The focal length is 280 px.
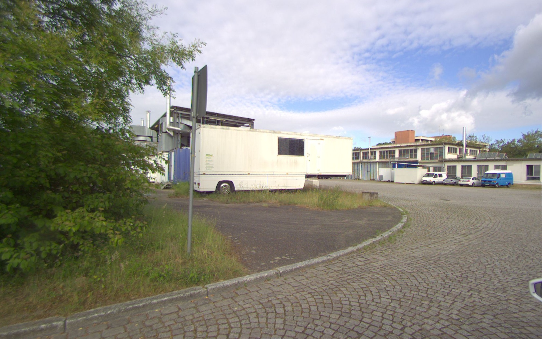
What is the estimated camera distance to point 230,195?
47.0ft

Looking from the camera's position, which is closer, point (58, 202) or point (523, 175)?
point (58, 202)

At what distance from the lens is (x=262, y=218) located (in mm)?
8209

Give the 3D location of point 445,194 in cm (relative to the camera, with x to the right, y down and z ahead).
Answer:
(1320, 169, 2123)

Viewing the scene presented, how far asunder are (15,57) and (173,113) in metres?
24.4

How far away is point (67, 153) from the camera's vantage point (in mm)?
4748

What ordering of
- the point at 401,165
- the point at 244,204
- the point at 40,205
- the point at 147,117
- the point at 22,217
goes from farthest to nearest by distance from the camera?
the point at 401,165, the point at 147,117, the point at 244,204, the point at 40,205, the point at 22,217

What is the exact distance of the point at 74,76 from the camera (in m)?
3.85

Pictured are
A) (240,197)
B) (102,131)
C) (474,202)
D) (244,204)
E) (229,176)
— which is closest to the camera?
(102,131)

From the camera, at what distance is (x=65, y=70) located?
3443 mm

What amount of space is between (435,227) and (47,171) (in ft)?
29.9

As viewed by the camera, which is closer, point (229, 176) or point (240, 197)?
point (240, 197)

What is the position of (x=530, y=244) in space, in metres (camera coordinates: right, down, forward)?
(5.75, 1.56, 6.20)

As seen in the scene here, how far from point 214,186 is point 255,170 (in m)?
2.47

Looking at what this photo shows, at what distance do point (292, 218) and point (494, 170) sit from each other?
44.2 m

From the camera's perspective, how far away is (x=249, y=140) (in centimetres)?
1535

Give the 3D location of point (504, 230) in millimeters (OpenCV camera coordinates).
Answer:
(6378, 1564, 7648)

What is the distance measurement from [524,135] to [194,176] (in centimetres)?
9984

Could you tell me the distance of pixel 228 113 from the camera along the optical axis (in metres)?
28.7

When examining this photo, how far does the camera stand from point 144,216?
6.11 meters

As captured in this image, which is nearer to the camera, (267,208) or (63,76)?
(63,76)

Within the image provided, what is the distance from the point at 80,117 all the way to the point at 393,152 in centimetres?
6399

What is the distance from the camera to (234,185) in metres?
15.0
